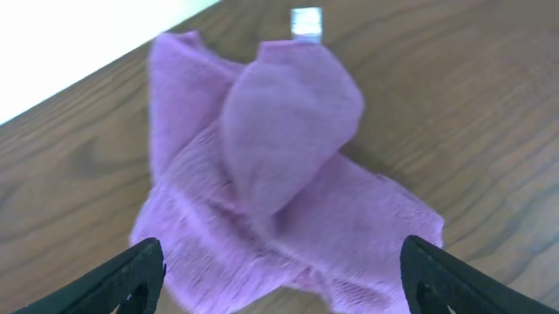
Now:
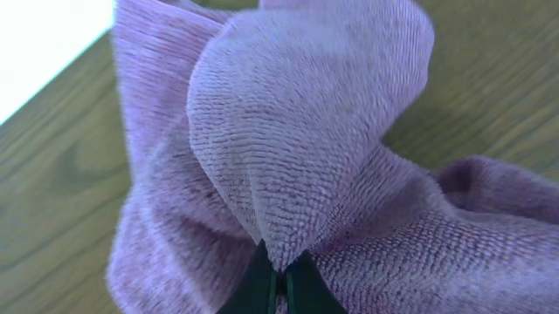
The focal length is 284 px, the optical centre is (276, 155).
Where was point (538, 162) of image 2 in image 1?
[412, 182]
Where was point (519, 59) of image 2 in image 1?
[408, 121]
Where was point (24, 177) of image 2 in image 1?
[41, 162]
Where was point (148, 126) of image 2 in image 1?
[170, 135]
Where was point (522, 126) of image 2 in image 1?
[406, 160]
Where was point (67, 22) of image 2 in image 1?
[98, 42]
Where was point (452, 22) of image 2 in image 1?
[375, 92]
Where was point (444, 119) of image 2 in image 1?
[364, 151]
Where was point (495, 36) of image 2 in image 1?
[397, 105]
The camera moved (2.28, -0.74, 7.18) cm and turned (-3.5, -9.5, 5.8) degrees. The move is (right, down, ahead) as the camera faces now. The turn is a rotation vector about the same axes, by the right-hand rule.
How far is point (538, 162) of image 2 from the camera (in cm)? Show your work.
In image 1: (412, 182)
Lens distortion: small
With the camera's turn undone = (412, 182) rotated by (3.5, 9.5, -5.8) degrees = (476, 149)
Parallax in x = 476 - 538 = -62 px
Pixels from centre = 476 - 276 = 200 px
Depth = (focal length * move right - pixels from centre * move ahead) / parallax = (284 * 2.28 - 200 * 7.18) / (-62) = (647.52 - 1436) / (-62) = -788.48 / (-62) = 12.7 cm
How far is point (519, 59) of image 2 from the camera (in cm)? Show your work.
In image 1: (408, 121)
Lens distortion: small
With the camera's turn undone = (408, 121) rotated by (3.5, 9.5, -5.8) degrees = (467, 82)
Parallax in x = 467 - 519 = -52 px
Pixels from centre = 467 - 276 = 191 px
Depth = (focal length * move right - pixels from centre * move ahead) / parallax = (284 * 2.28 - 191 * 7.18) / (-52) = (647.52 - 1371.38) / (-52) = -723.86 / (-52) = 13.9 cm
